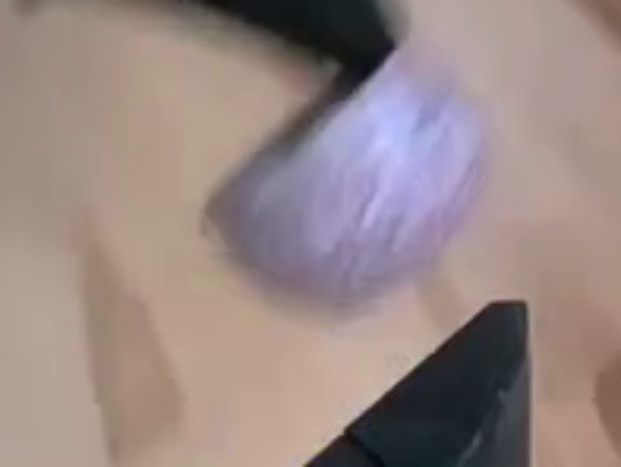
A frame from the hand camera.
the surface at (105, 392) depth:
377 millimeters
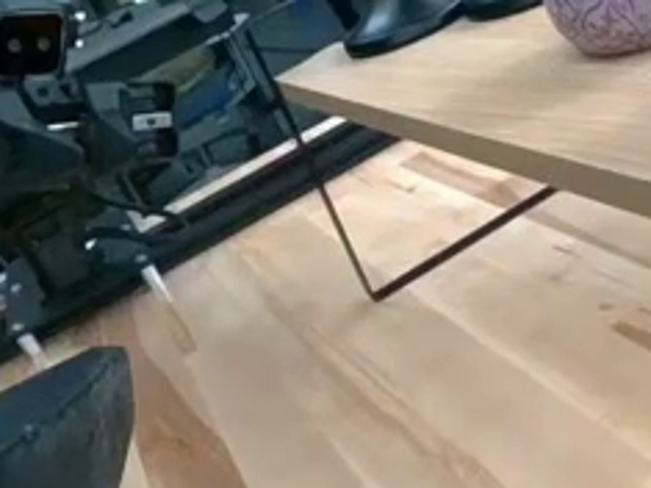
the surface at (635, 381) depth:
373 millimeters
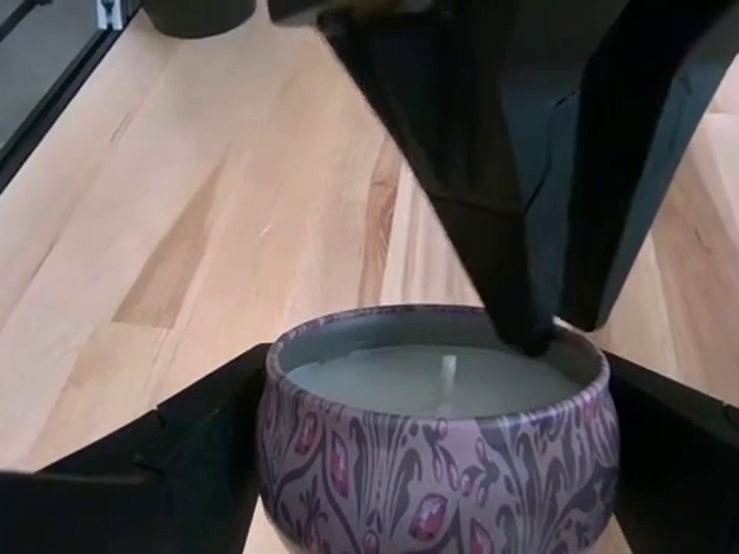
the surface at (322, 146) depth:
296 millimeters
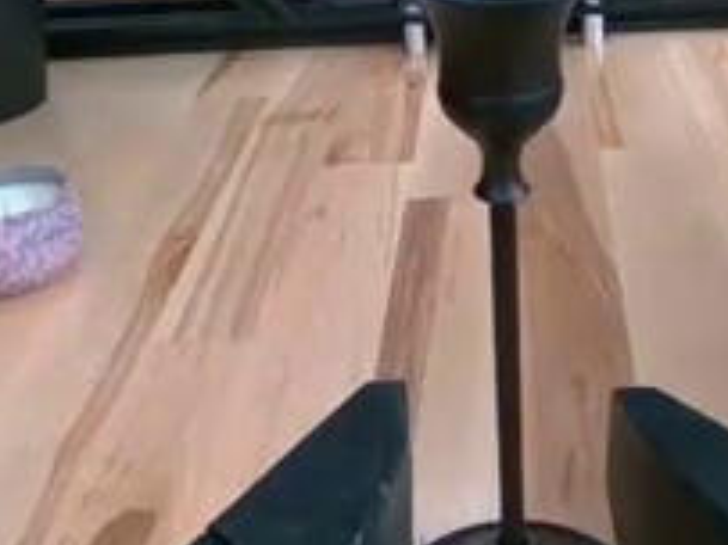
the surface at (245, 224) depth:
520 millimeters
